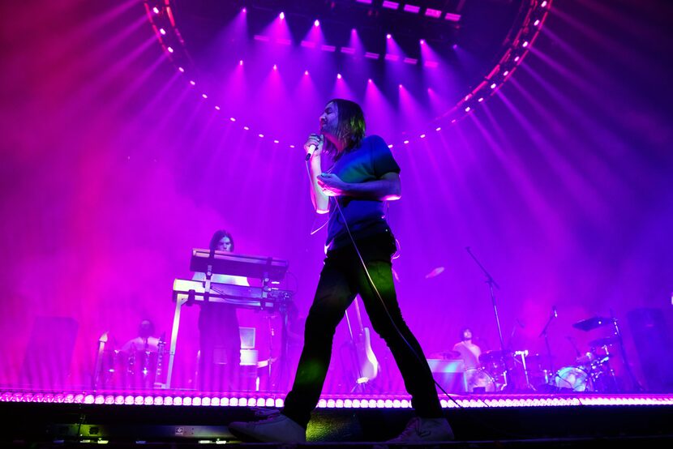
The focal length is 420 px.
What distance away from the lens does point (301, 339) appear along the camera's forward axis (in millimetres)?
6672

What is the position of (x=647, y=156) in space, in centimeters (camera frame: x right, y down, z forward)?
(681, -148, 926)

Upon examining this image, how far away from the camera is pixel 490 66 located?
29.9 feet

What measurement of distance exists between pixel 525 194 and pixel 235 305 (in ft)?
27.2

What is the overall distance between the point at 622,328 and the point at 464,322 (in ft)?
11.7

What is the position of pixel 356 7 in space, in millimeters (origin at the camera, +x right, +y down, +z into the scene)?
(387, -4227, 8242)

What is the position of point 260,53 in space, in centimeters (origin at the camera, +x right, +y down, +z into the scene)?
(-167, -377, 929)

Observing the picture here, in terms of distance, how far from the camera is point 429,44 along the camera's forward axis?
9188 mm

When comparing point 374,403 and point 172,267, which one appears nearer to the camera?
point 374,403

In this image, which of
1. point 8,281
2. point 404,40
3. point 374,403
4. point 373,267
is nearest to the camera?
point 373,267

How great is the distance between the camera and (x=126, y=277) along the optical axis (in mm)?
9531

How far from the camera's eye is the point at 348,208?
7.82 ft

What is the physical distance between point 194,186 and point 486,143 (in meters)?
7.48

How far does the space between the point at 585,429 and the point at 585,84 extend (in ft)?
27.6

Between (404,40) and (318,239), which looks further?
(318,239)

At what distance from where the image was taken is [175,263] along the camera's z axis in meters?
10.1

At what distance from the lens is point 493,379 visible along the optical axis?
26.9ft

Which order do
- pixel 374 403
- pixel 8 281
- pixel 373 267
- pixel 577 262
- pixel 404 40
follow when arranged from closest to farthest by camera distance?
pixel 373 267 → pixel 374 403 → pixel 8 281 → pixel 404 40 → pixel 577 262

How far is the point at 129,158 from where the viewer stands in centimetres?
956

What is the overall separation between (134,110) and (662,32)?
10420 millimetres

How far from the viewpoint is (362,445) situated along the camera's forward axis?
5.26 ft

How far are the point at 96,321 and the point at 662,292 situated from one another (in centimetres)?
1240

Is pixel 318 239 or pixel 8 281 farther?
pixel 318 239
